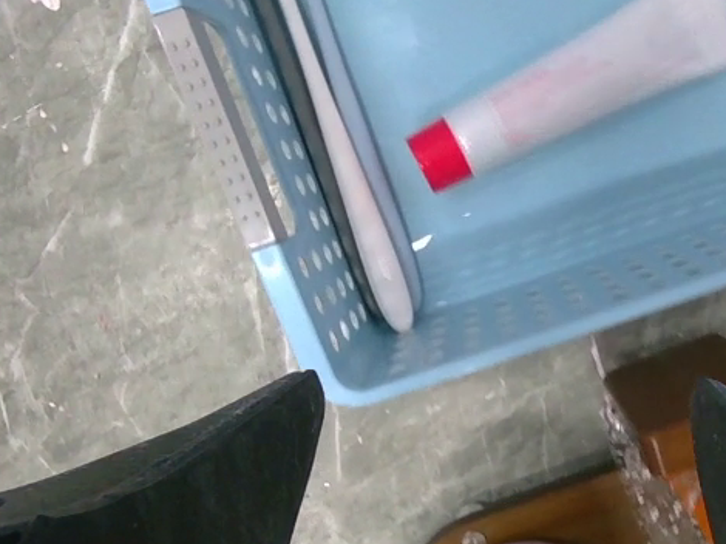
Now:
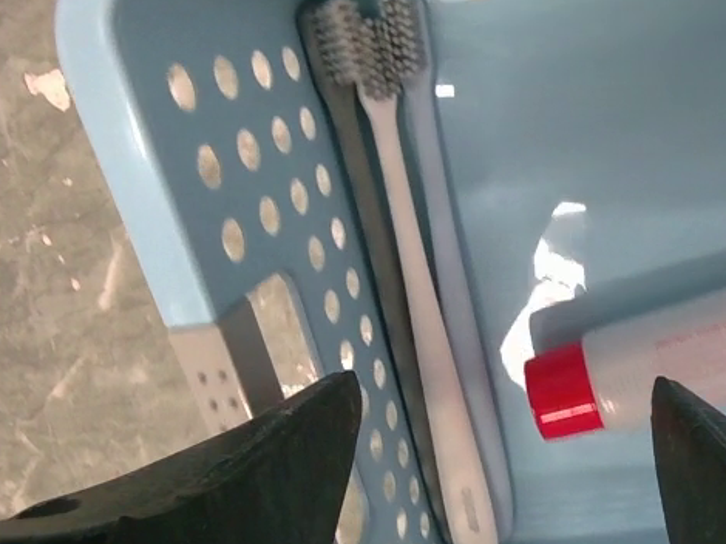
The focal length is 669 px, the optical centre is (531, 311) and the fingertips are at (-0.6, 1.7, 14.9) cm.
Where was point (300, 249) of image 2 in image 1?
[230, 24]
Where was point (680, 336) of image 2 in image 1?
[507, 91]
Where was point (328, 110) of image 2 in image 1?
out of view
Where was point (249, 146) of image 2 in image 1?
out of view
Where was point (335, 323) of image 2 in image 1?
[260, 87]
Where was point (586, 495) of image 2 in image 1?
[469, 259]
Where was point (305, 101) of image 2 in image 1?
out of view
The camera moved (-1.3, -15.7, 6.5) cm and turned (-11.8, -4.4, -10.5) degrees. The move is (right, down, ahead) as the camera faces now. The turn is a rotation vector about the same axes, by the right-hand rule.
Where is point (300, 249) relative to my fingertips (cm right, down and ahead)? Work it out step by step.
Match in image 1: (230, 24)
Lens distortion: small
Without the rotation = (230, 24) rotated by (11.8, 4.4, 10.5) degrees = (331, -198)
Disparity in y = -198 - 249 = -447 px
Pixels from centre = -198 - 311 = -509 px
Depth = (focal length × move down - pixels from centre × move ahead) / disparity = (669 × (-15.7) - (-509) × 6.5) / (-447) = (-10503.3 - (-3308.5)) / (-447) = -7194.8 / (-447) = 16.1 cm
Right of the camera = (x - centre x) × depth / focal length = (300 - 531) × 16.1 / 669 = -5.6 cm
Down from the camera = (y - centre y) × depth / focal length = (249 - 311) × 16.1 / 669 = -1.5 cm
From the fingertips = (right, down, depth) - fingertips = (-5.6, -1.5, 16.1) - (-0.6, 1.7, 14.9) = (-5.0, -3.2, 1.2) cm
Would the fingertips close on that exact spot? no
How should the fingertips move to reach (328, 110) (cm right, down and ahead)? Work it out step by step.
Match in image 1: out of view, so can't triangulate
Depth by eye ≈ 17.6 cm
Right of the camera = (x - centre x) × depth / focal length = (328 - 531) × 17.6 / 669 = -5.3 cm
Down from the camera = (y - centre y) × depth / focal length = (110 - 311) × 17.6 / 669 = -5.3 cm
From the fingertips = (right, down, depth) - fingertips = (-5.3, -5.3, 17.6) - (-0.6, 1.7, 14.9) = (-4.7, -7.0, 2.7) cm
Would the fingertips close on that exact spot? no
